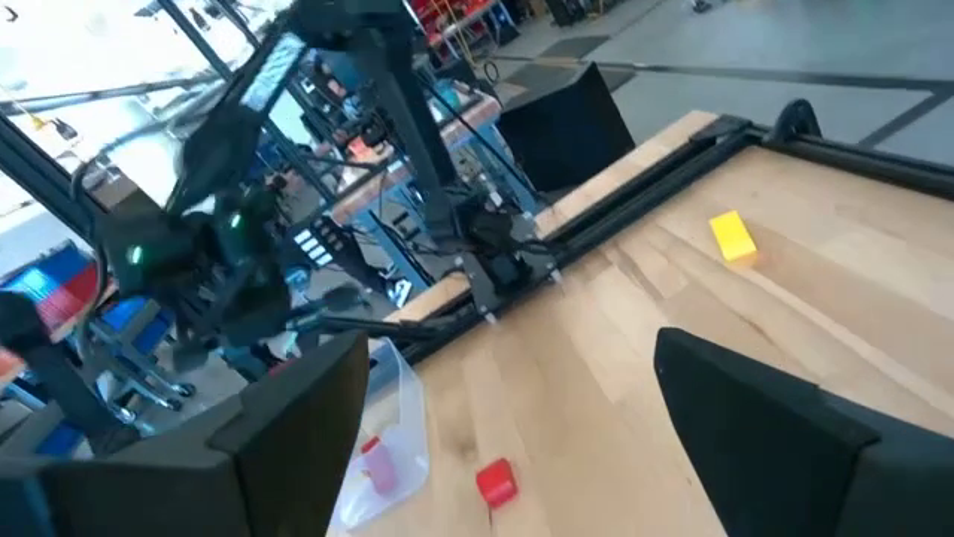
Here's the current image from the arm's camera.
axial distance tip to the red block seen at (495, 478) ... 25 cm.
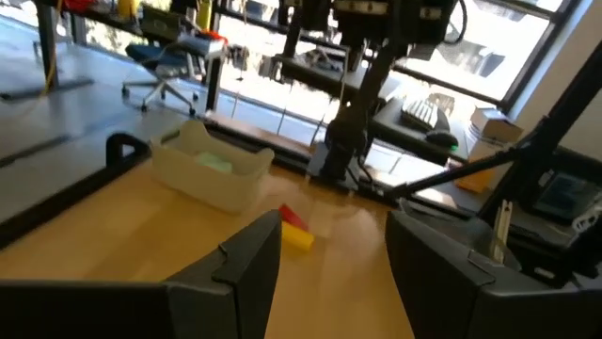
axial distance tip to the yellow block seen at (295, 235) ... 35 cm.
